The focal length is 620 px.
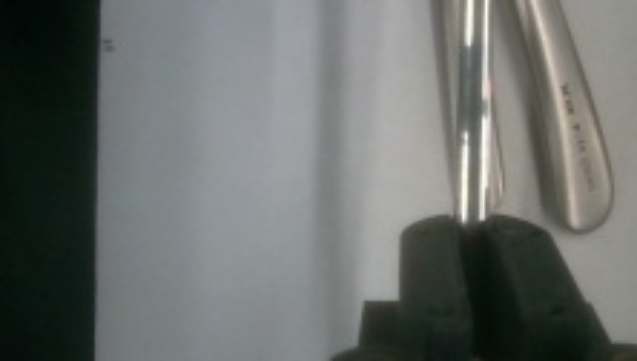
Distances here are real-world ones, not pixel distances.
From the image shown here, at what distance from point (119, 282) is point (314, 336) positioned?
50 millimetres

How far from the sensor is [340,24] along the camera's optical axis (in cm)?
16.0

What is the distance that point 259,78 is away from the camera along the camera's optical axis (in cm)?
16.0

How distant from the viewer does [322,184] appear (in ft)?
0.53

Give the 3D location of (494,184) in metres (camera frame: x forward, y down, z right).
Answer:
(0.161, 0.001, 0.047)

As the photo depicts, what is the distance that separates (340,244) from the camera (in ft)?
0.53

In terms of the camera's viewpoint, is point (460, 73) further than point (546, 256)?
Yes

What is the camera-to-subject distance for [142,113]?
6.32 inches

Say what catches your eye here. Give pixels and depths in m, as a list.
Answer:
- handles (560, 95): 0.159 m

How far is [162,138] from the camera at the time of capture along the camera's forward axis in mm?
161

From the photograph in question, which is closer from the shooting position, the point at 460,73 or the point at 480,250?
the point at 480,250

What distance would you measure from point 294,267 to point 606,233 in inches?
3.36

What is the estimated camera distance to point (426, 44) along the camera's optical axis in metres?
0.16

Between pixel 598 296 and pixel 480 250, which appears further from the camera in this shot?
pixel 598 296

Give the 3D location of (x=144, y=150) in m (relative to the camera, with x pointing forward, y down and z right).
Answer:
(0.161, -0.007, -0.041)

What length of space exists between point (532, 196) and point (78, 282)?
0.394 feet

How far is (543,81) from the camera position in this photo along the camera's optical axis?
6.24 inches

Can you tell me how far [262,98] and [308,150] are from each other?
1.7 cm
